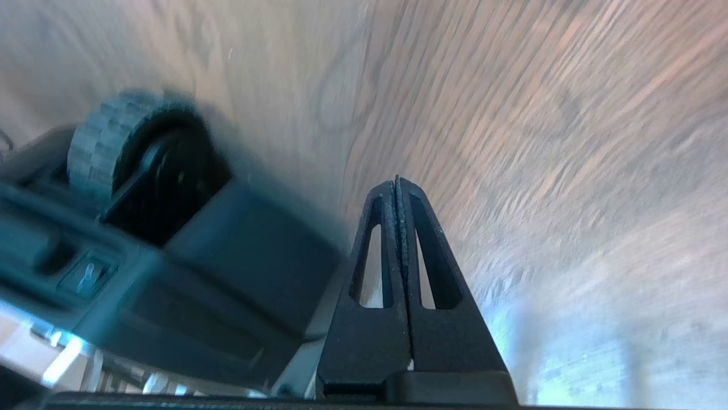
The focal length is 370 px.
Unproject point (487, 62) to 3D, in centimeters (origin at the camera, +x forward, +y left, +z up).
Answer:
(23.9, -8.1, 9.5)

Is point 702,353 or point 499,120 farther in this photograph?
point 702,353

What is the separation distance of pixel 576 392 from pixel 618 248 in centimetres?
46.5

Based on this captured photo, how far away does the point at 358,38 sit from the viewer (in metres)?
0.263

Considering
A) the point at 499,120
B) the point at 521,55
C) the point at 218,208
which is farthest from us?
the point at 218,208

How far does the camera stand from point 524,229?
0.355m

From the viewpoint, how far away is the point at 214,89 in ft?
1.235

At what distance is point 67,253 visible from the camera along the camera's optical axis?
0.290 metres

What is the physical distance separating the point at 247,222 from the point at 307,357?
0.524 ft

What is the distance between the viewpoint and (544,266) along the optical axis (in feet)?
1.280

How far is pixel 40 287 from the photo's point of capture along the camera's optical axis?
10.73 inches

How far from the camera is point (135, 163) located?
349 millimetres

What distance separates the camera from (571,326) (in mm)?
470

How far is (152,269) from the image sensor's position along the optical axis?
0.285 m

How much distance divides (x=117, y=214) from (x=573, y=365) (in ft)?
2.135

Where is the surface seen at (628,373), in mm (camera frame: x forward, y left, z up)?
(515, -379, -239)

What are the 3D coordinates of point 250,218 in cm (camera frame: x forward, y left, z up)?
(40.1, 12.4, -1.4)

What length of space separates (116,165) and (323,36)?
0.731ft

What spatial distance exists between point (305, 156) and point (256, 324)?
0.180m

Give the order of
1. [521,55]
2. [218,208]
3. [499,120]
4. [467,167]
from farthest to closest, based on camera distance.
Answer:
[218,208], [467,167], [499,120], [521,55]

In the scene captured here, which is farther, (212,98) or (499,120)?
(212,98)

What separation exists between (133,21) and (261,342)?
32.3cm

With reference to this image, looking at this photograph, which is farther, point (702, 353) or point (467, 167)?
point (702, 353)
